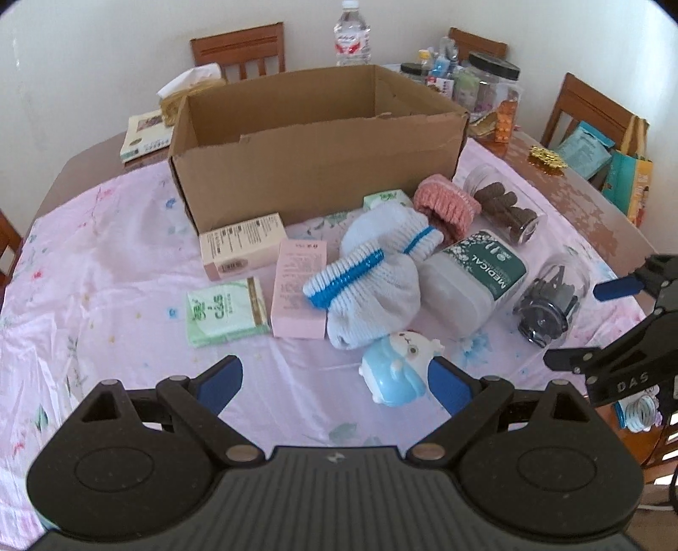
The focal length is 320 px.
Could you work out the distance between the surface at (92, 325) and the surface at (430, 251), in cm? Estimated: 31.2 cm.
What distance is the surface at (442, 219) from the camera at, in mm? Roughly 276 mm.
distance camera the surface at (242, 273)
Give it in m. The surface at (242, 273) sits about 0.274 m away.
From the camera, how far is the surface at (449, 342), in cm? 23.0 cm or so.
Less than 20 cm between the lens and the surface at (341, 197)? Nope
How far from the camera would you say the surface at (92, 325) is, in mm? Roughly 234 mm.
